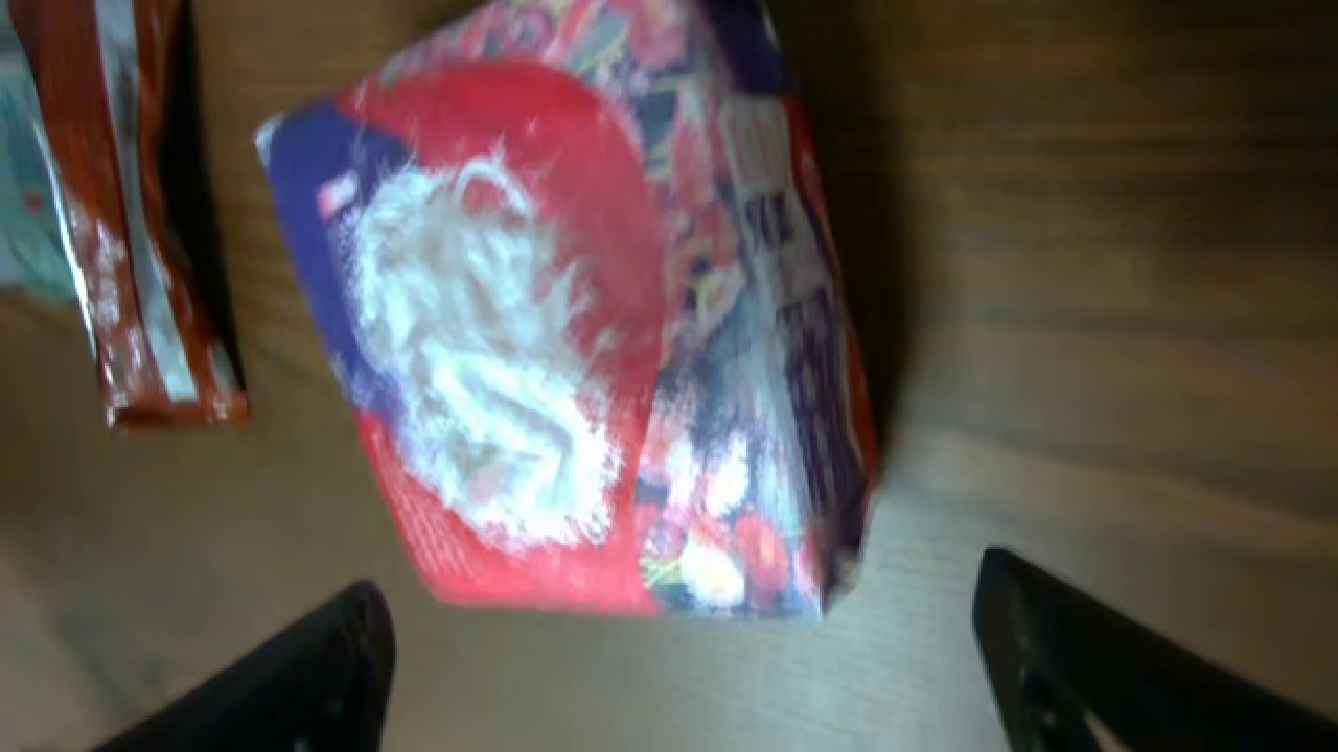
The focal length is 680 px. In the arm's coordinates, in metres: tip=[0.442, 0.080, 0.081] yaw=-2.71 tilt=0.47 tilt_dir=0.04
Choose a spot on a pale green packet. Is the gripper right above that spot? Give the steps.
Pale green packet: pixel (34, 268)
Going straight down, the gripper lands at: (750, 508)
Offset right in the picture ≈ -0.281 m
Offset up in the picture ≈ 0.031 m
Picture right, in the arm's axes = (cos(yaw), sin(yaw)) = (cos(-2.71), sin(-2.71)) = (-0.908, -0.418)
Picture up, in the arm's axes = (-sin(yaw), cos(yaw)) = (0.418, -0.908)
Move = offset right · picture right + offset up · picture up = -0.281 · (-0.908, -0.418) + 0.031 · (0.418, -0.908) = (0.268, 0.089) m
New position = tip + move = (0.442, 0.080) + (0.268, 0.089) = (0.710, 0.169) m
Length of the move = √(0.268² + 0.089²) = 0.282 m
Lined up (within 0.02 m)? 0.282 ≥ 0.02, so no
